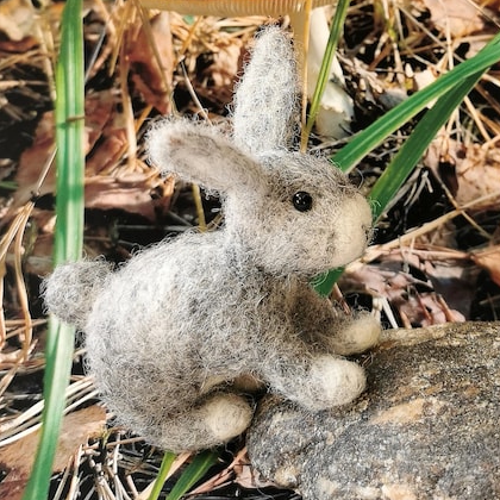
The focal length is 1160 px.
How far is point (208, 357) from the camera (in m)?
0.28
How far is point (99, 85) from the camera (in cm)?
38.6
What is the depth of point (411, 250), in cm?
35.8
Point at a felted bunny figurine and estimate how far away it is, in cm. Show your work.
Pixel: (230, 276)
Endpoints: (158, 444), (291, 44)
Size in the image = √((291 - 158)² + (444 - 44)²) = 422 px
Real size ≈ 10.0 cm
Distance = focal length × real size / size in the image = 1160 × 10.0 / 422 = 27.5 cm
